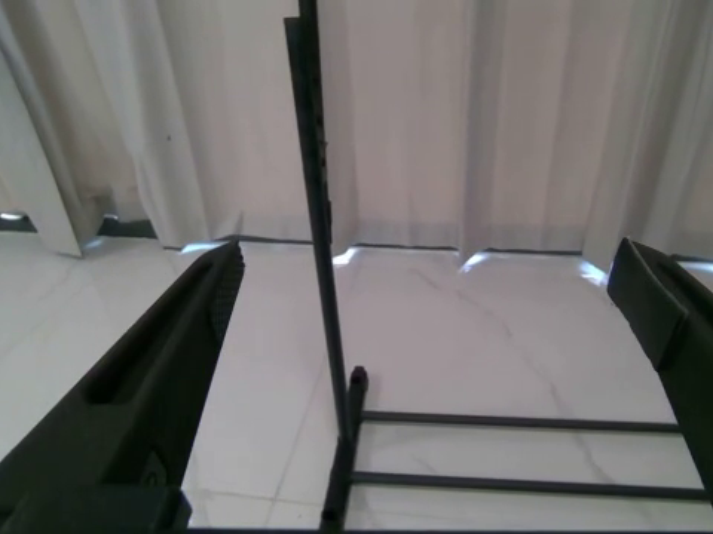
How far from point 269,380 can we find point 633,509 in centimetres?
74.1

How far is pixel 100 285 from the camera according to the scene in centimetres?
144.5

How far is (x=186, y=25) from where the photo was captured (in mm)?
1269

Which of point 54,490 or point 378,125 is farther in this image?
point 378,125

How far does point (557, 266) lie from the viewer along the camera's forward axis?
4.627 ft

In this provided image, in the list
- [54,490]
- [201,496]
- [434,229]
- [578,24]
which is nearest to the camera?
[54,490]

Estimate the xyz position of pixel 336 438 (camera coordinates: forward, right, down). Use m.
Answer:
(0.935, -0.037, 0.333)

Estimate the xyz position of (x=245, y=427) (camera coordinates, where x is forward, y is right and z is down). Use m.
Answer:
(0.972, -0.217, 0.321)

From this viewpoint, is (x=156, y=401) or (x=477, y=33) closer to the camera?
(x=156, y=401)

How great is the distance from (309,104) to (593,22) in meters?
0.930

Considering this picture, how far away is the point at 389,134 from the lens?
1.346 meters

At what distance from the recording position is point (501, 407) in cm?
97.1

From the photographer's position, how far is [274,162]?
1.448 m

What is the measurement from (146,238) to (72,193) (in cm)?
25.1

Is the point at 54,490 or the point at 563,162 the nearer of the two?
the point at 54,490

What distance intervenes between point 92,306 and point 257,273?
44.6cm

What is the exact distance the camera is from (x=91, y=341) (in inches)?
48.42

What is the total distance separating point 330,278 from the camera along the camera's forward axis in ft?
2.237

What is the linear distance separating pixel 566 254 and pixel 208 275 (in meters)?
1.436

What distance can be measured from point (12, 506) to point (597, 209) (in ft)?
4.722

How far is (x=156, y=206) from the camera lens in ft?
5.001

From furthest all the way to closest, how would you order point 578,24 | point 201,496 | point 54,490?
point 578,24, point 201,496, point 54,490

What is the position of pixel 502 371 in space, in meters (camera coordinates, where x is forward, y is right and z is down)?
(1.058, 0.329, 0.235)
